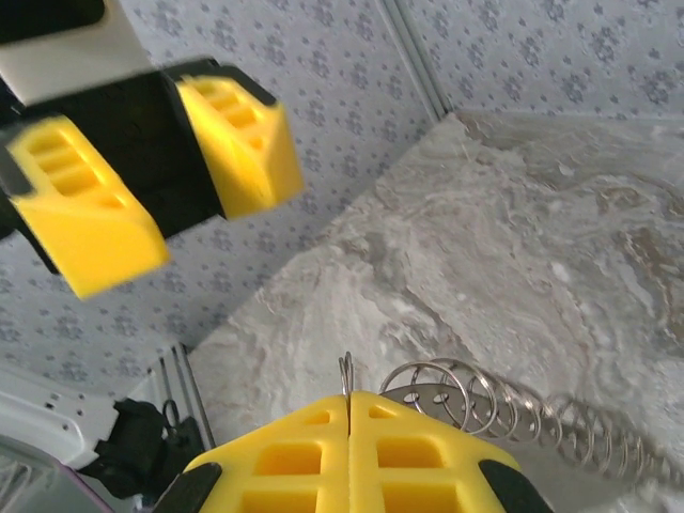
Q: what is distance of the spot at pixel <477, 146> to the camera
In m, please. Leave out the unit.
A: 0.720
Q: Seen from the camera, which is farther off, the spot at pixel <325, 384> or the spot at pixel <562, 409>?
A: spot at pixel <325, 384>
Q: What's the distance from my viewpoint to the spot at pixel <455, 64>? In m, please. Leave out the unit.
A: 0.789
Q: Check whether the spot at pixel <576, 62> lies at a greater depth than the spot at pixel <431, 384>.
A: yes
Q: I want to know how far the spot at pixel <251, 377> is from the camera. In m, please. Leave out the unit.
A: 0.622
